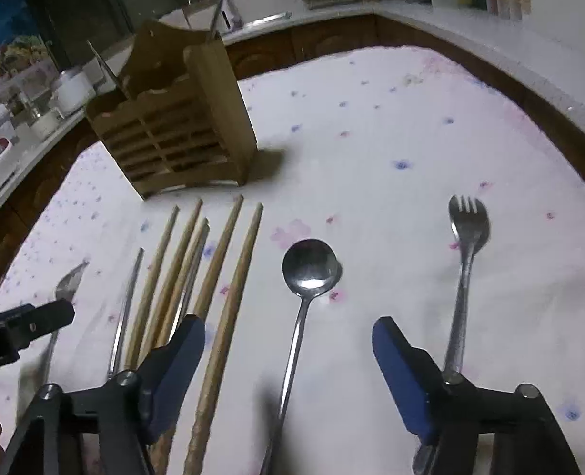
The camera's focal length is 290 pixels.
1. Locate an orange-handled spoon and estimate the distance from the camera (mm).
not found
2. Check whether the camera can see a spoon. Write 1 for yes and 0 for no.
1
